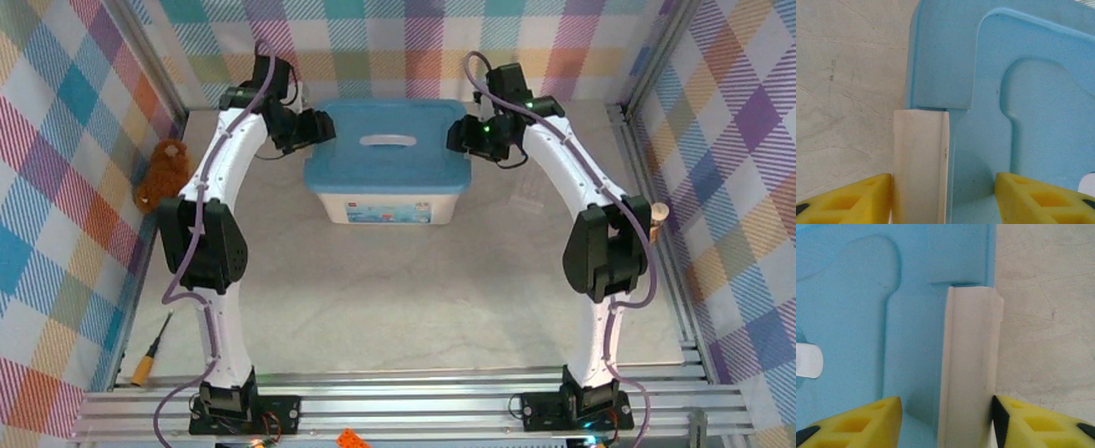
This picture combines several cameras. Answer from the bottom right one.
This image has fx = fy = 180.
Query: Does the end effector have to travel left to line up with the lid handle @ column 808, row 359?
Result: yes
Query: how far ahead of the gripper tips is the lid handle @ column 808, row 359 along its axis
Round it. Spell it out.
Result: two inches
